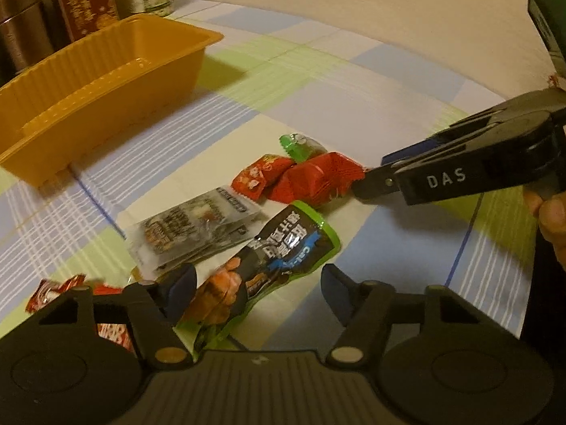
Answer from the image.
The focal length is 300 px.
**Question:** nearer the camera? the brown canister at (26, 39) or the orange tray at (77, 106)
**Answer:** the orange tray

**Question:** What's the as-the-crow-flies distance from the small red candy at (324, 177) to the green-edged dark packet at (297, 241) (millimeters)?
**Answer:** about 42 millimeters

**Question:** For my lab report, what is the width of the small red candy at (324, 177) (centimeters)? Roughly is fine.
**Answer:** about 3 centimeters

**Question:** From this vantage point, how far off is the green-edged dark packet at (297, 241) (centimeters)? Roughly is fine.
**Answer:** about 18 centimeters

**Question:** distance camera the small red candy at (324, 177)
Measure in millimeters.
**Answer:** about 182 millimeters

